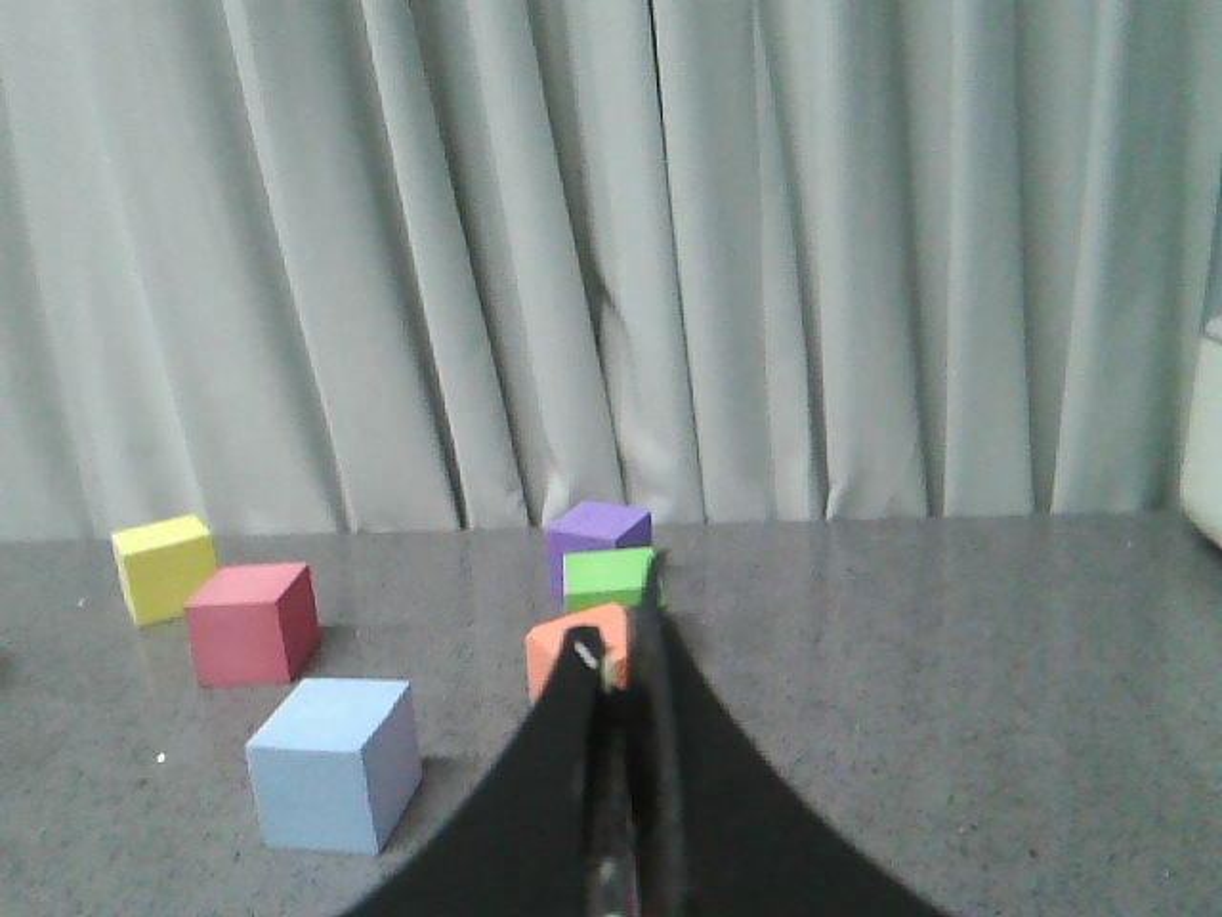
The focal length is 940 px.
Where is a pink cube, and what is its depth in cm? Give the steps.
Pixel: (252, 619)
Edge pixels: (190, 626), (318, 622)
Span in the image = sqrt((318 - 190)^2 + (626 - 622)^2) = 128 px
Real span: about 8.2 cm
Distance = focal length * real span / span in the image = 940 * 8.2 / 128 = 60.2 cm
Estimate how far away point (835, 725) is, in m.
0.531
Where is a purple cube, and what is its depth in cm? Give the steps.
Pixel: (592, 526)
Edge pixels: (550, 561), (643, 508)
Span in the image = sqrt((643 - 550)^2 + (561 - 508)^2) = 107 px
Real span: about 8.0 cm
Distance = focal length * real span / span in the image = 940 * 8.0 / 107 = 70.3 cm
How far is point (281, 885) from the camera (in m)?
0.439
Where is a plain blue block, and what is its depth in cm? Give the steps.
Pixel: (333, 759)
Edge pixels: (249, 766), (419, 766)
Span in the image = 419 - 249 = 170 px
Real span: about 8.5 cm
Distance = focal length * real span / span in the image = 940 * 8.5 / 170 = 47.0 cm
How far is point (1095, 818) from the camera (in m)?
0.445
